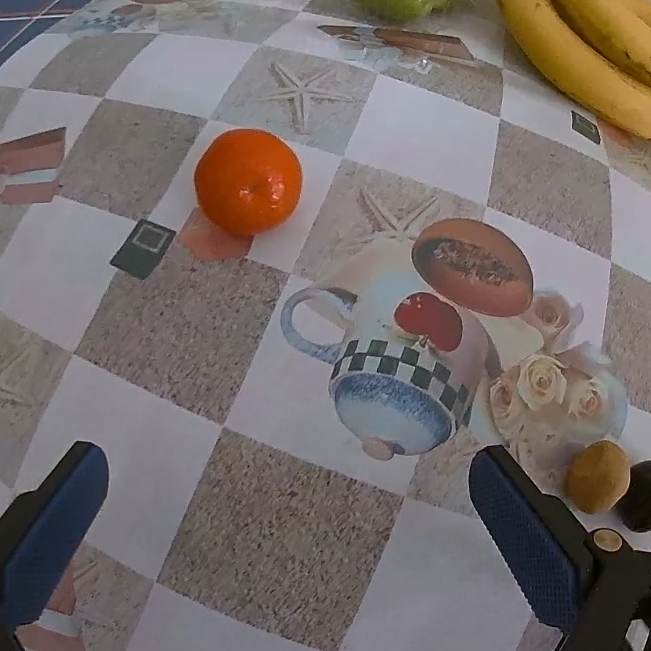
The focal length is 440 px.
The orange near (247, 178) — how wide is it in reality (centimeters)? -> ~3.9 cm
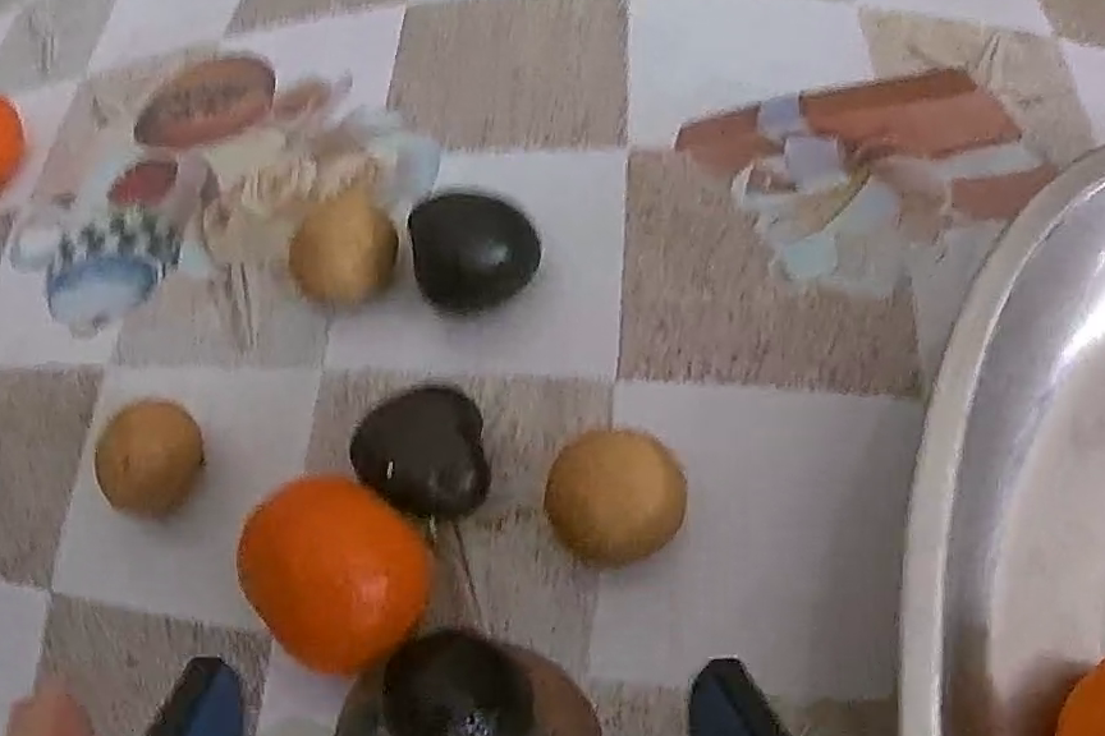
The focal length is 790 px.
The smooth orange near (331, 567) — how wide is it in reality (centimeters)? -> ~3.5 cm
